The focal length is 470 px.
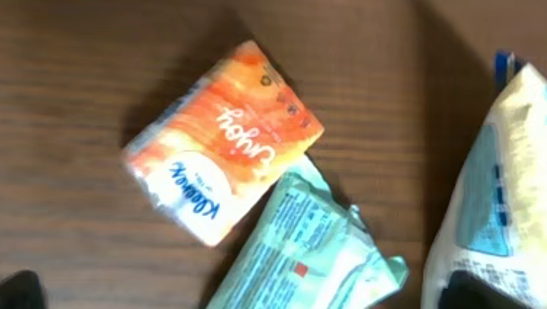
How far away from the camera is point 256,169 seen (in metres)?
0.200

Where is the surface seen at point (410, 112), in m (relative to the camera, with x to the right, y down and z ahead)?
(0.077, -0.024, 0.274)

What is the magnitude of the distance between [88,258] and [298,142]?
10.4 cm

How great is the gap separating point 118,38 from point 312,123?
0.094 meters

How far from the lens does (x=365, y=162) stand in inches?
10.26

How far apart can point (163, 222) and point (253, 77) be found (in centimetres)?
7.7

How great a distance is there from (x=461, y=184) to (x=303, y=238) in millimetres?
91

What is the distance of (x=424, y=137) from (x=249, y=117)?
12.4cm

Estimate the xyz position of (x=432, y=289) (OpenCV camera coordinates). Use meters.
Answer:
(0.085, 0.072, 0.265)

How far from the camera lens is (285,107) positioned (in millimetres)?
205

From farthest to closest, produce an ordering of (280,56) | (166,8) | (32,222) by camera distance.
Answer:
1. (280,56)
2. (166,8)
3. (32,222)

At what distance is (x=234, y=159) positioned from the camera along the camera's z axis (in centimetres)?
19.7

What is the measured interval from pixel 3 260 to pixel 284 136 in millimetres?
127

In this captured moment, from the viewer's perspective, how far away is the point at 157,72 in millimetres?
212

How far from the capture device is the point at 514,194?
20.0 cm

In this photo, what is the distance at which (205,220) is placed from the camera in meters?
0.194

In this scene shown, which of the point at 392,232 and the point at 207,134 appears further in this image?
the point at 392,232

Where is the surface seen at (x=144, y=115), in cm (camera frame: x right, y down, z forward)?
(-5.9, -1.8, 21.0)

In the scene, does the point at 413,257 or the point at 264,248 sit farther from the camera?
the point at 413,257

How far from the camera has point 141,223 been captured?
210 mm

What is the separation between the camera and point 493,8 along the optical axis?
0.303m

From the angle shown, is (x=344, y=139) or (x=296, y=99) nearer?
(x=296, y=99)

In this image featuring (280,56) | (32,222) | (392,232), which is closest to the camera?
(32,222)
